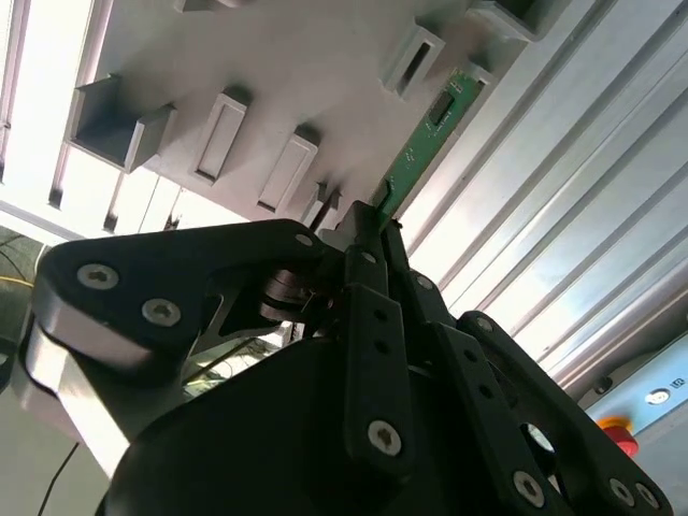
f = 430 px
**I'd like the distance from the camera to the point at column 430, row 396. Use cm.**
About 8.9 centimetres from the camera.

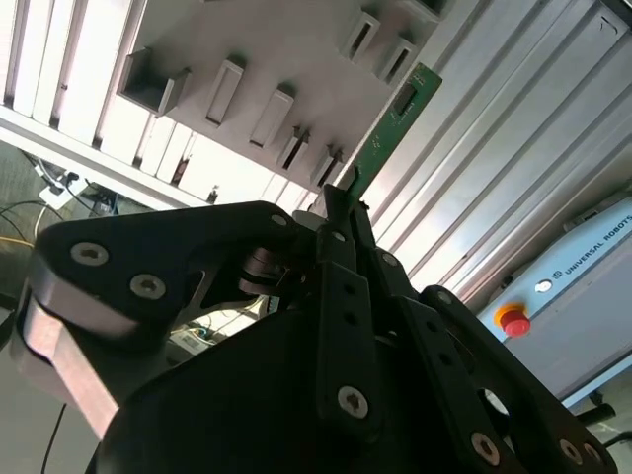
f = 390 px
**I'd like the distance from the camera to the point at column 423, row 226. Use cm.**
About 42.1 centimetres from the camera.

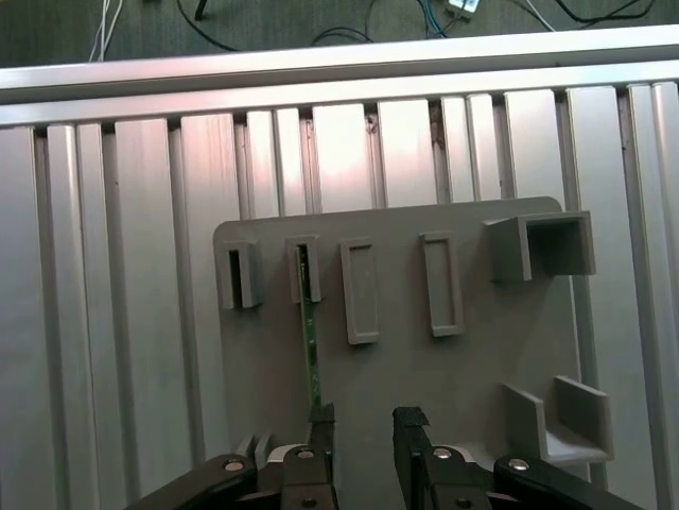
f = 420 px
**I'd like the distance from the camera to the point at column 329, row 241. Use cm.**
About 24.2 centimetres from the camera.

